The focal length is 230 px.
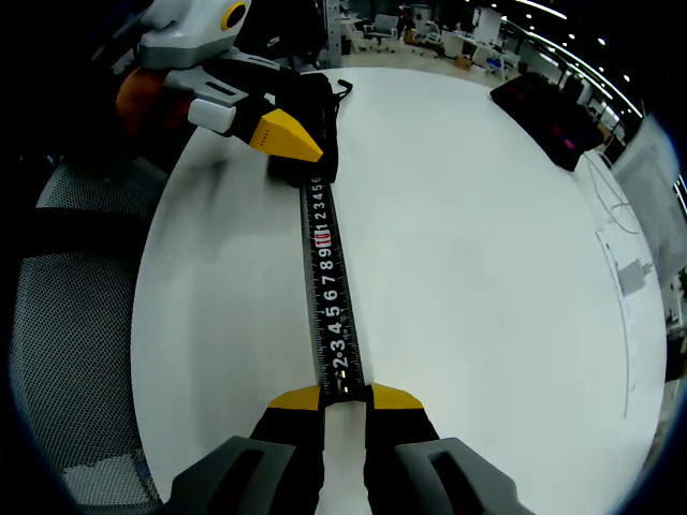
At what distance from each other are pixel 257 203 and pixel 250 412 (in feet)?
0.554

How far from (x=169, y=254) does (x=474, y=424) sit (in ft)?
0.958

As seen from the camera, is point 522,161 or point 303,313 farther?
point 522,161

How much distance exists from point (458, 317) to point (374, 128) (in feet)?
0.718

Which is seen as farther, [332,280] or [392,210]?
[392,210]

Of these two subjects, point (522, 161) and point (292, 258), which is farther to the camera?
point (522, 161)

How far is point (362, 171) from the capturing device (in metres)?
0.194

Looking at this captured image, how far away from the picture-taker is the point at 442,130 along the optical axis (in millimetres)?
222

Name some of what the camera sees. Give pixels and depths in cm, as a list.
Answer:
- blade (327, 269): 13.4 cm

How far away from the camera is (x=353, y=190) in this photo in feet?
0.607

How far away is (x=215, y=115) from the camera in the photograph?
104 mm

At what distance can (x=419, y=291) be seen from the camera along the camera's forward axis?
14.9 centimetres

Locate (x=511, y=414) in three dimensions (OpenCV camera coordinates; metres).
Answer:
(0.121, 0.102, 0.109)

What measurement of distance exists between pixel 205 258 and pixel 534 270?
0.285 meters

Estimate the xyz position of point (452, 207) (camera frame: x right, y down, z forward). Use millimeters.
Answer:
(92, -58, 175)

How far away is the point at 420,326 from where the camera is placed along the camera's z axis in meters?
0.140

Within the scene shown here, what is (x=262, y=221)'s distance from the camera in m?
0.177

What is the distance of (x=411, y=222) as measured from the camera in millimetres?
170
